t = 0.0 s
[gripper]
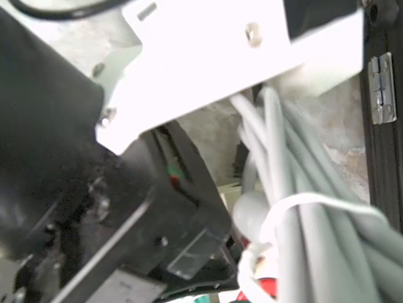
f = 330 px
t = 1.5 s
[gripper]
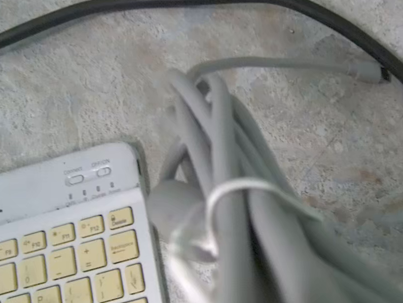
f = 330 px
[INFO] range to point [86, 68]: 219 millimeters
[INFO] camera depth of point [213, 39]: 204 millimeters
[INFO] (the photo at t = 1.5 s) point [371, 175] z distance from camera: 163 millimeters
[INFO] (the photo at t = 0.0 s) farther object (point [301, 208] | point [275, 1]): point [275, 1]
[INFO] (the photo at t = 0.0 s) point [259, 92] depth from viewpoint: 112 millimeters
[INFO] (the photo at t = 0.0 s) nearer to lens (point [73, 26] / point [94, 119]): point [94, 119]
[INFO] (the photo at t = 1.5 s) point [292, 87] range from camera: 185 millimeters
